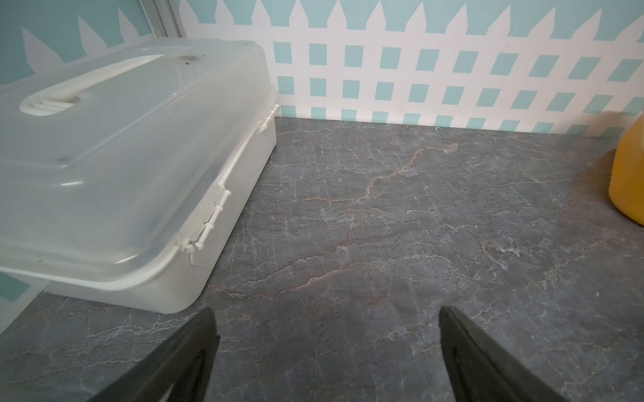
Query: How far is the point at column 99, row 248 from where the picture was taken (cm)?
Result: 11.3 centimetres
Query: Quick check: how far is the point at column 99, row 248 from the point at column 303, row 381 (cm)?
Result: 14.4 centimetres
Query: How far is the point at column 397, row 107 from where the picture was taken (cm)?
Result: 41.6 centimetres
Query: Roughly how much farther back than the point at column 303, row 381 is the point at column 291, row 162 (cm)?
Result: 16.5 centimetres
